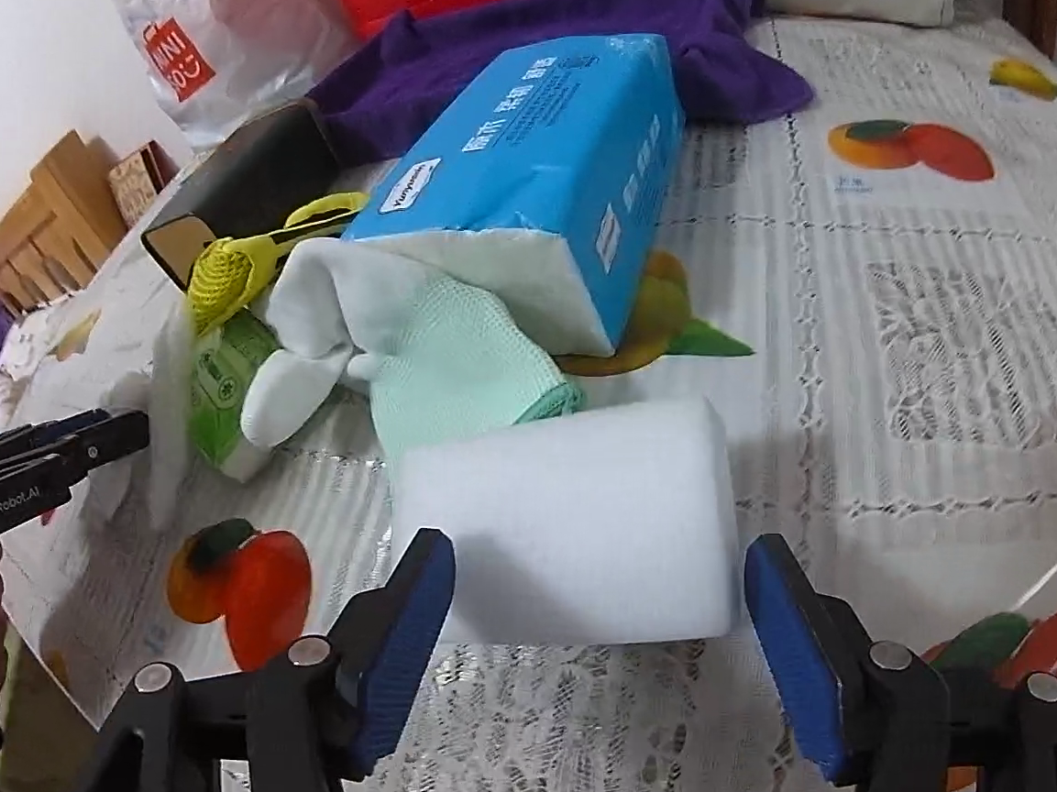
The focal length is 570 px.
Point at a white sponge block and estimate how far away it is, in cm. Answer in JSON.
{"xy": [596, 524], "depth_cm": 11.2}
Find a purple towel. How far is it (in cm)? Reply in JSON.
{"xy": [708, 49], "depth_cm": 24.4}
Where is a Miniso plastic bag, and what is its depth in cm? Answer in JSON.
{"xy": [229, 40], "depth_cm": 38.0}
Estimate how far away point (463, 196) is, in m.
0.161
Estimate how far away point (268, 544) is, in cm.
17.2
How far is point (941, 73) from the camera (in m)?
0.267
